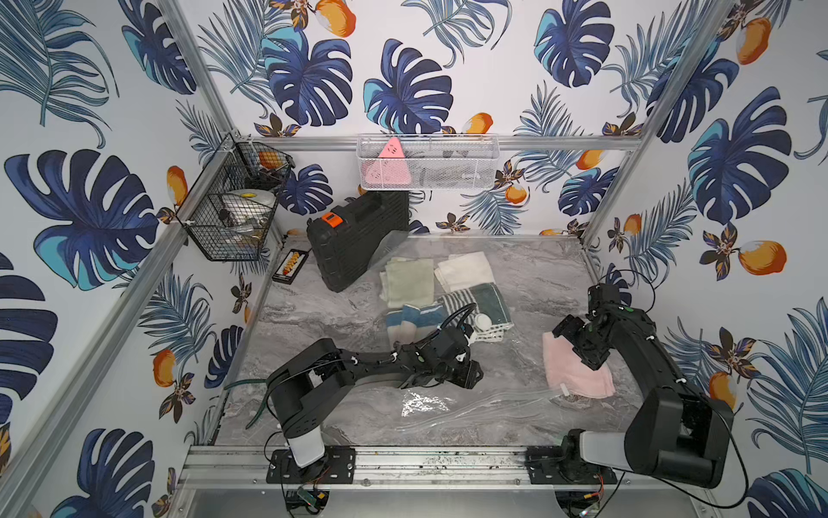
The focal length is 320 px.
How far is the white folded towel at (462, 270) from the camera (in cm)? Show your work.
Opposite edges: (435, 275), (489, 265)
Physical span ≈ 19.2 cm
Span in pixels = √((489 - 435)² + (275 - 265)²) = 55 px
Distance = focal length × physical span / span in pixels = 320 × 19.2 / 55 = 111.7 cm
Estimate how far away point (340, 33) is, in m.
0.749
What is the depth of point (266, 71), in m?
0.813
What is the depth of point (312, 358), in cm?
49.5
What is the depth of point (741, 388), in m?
0.659
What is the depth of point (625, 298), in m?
1.036
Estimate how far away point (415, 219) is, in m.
1.223
